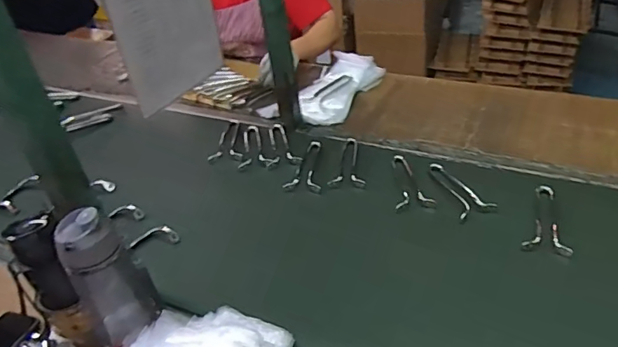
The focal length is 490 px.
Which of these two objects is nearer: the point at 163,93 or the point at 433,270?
the point at 433,270

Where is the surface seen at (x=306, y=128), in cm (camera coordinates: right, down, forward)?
(-0.2, -10.8, 115.3)

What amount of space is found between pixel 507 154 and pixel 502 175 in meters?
0.074

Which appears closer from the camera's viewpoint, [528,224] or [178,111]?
[528,224]

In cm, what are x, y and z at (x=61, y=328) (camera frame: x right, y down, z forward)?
(-33.1, 20.7, 68.6)

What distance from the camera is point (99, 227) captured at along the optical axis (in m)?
0.592

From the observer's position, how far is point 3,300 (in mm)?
809

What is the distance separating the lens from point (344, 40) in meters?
2.736

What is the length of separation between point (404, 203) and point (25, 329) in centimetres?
64.7

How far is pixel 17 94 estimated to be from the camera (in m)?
0.568

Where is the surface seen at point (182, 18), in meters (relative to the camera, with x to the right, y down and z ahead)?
(-0.200, -0.250, 0.797)

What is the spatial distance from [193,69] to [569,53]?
2.198 metres

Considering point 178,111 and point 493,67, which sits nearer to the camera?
point 178,111

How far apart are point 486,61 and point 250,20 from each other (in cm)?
157.2

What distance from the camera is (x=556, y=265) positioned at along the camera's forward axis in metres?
0.639

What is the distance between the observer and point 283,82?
1.079 m

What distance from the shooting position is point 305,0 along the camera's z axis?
146.3 cm

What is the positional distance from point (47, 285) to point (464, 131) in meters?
0.834

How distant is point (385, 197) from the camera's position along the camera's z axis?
917 millimetres

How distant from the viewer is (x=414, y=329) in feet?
2.081

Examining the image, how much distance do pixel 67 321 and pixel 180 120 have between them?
630 mm

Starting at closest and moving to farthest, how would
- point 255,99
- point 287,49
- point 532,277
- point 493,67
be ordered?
1. point 532,277
2. point 287,49
3. point 255,99
4. point 493,67

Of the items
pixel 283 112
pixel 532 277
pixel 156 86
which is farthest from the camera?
pixel 283 112
